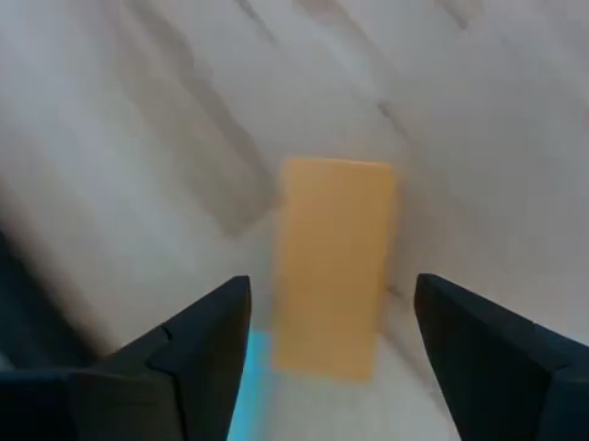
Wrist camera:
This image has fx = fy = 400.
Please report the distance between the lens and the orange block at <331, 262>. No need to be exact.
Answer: 4 inches
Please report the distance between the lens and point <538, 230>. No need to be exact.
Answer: 5 inches
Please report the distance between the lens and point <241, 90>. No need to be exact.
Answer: 5 inches
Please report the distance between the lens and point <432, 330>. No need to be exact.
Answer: 4 inches
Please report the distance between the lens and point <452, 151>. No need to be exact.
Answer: 5 inches
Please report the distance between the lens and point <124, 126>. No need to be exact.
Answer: 6 inches
